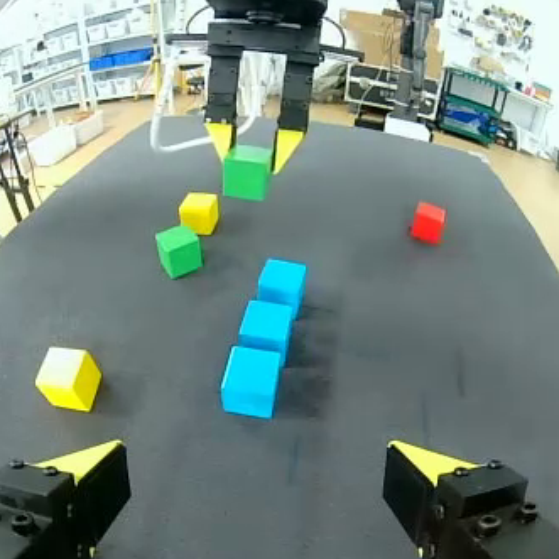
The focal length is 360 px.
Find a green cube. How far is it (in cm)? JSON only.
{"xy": [178, 242], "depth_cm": 28.2}
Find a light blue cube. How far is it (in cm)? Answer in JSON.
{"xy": [252, 372], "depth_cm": 20.1}
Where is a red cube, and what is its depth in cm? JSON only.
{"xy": [429, 223], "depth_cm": 33.2}
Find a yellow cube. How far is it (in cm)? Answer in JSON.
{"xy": [68, 377], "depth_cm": 19.1}
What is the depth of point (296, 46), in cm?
18.5
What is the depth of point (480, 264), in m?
0.33
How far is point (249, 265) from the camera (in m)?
0.31
